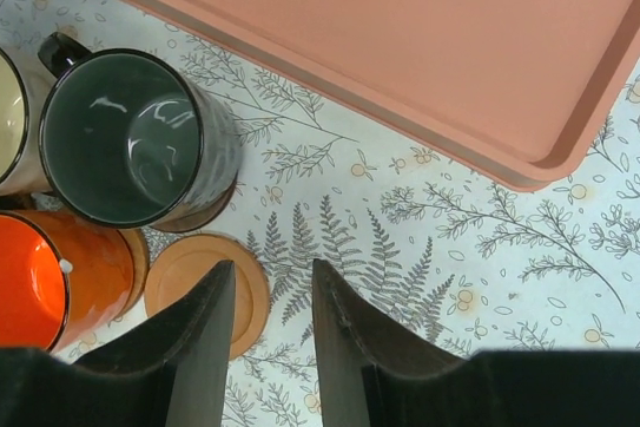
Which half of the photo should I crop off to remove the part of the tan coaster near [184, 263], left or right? Left
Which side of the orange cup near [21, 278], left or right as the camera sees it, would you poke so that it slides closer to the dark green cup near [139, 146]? Left
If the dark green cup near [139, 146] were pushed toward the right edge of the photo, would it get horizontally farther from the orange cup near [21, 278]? Yes
